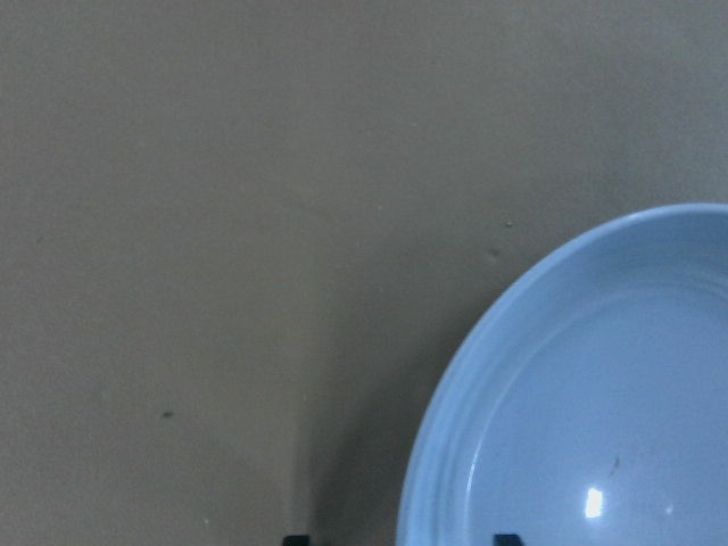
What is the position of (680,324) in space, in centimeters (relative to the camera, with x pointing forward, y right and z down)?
(17.6, 10.6, 1.6)

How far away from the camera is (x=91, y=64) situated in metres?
0.149

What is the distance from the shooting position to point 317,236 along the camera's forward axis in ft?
0.529

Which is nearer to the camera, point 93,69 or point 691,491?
point 93,69

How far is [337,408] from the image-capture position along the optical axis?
0.161 m

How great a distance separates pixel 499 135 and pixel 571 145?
2.7cm

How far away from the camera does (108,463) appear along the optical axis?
14.6 cm

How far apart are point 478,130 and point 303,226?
6.6 cm

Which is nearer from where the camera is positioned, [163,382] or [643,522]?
[163,382]

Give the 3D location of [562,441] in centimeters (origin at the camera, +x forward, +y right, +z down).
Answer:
(16.8, 6.3, 5.3)

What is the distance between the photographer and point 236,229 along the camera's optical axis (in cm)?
15.6

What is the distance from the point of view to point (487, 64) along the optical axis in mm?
175

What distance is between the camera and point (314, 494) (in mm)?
158

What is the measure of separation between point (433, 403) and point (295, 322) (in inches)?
1.98

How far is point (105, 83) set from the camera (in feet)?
0.492

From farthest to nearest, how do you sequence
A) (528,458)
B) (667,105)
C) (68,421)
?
(667,105) → (528,458) → (68,421)

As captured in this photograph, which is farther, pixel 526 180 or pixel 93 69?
pixel 526 180

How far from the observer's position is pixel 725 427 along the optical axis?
0.177 metres

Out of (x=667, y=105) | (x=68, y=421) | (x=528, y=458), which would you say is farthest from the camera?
(x=667, y=105)

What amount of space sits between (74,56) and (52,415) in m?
0.100

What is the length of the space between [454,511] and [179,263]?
111 millimetres

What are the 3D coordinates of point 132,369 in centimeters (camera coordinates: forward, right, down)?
(14.9, -6.5, 2.6)
